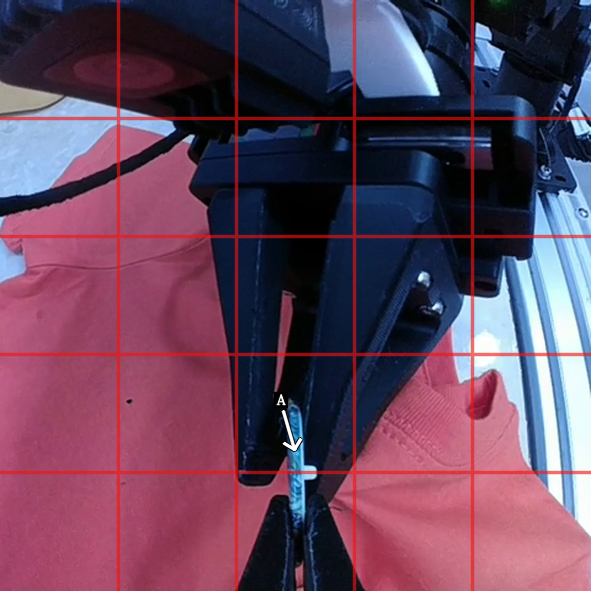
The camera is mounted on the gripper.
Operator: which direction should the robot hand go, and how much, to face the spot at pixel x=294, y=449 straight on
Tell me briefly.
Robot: Correction is 0.1 centimeters left and 1.6 centimeters up.
